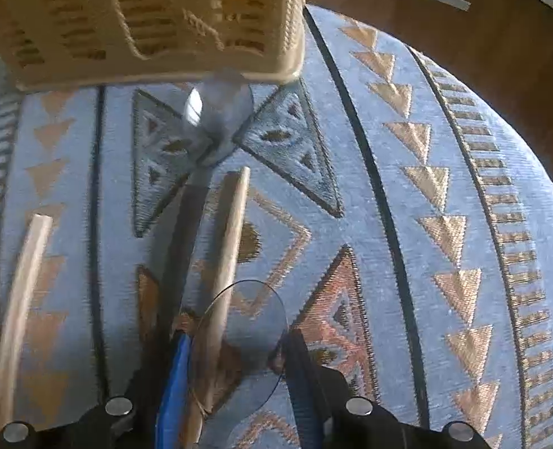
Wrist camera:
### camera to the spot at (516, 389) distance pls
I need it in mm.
~124 mm

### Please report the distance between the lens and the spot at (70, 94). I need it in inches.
~6.8 in

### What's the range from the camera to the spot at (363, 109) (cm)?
~17.1 cm

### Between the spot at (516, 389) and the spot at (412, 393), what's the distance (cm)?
~6.2 cm

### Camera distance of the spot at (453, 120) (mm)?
~174 mm

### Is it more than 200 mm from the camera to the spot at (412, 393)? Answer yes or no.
No

